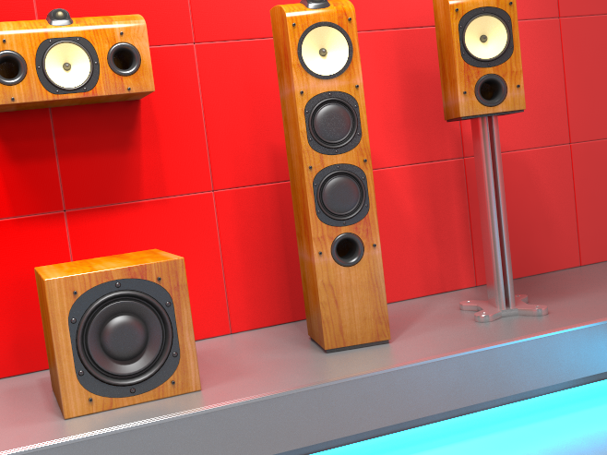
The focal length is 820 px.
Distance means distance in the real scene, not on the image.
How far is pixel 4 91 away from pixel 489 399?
5.31 feet

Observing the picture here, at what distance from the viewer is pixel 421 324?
2.66 meters

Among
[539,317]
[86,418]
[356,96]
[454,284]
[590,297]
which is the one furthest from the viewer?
[454,284]

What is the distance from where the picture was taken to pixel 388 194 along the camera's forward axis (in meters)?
3.04

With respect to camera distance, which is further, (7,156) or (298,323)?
(298,323)

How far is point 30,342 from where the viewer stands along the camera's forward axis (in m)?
2.58

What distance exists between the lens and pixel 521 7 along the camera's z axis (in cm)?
322

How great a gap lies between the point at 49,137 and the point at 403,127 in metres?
1.27

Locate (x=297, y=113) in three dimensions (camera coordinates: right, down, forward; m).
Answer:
(-0.02, -0.33, 2.34)

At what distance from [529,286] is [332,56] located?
1.26 m

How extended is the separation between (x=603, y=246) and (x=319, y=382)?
5.92ft

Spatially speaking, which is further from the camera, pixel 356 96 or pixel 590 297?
pixel 590 297

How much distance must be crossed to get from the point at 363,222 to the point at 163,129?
77cm

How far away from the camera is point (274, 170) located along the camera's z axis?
2866mm

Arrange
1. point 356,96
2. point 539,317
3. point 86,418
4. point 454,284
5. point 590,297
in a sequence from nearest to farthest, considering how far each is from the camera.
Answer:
point 86,418
point 356,96
point 539,317
point 590,297
point 454,284

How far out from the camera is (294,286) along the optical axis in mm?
2912

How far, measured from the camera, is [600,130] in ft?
11.1

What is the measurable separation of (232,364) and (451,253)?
111 centimetres

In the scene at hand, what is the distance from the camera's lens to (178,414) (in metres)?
1.96

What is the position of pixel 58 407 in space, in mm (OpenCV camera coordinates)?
(-653, 480, 2152)

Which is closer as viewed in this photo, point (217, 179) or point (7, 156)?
point (7, 156)

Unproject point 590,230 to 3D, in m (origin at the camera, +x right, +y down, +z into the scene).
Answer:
(1.17, 0.01, 3.39)

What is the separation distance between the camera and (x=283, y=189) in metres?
2.88
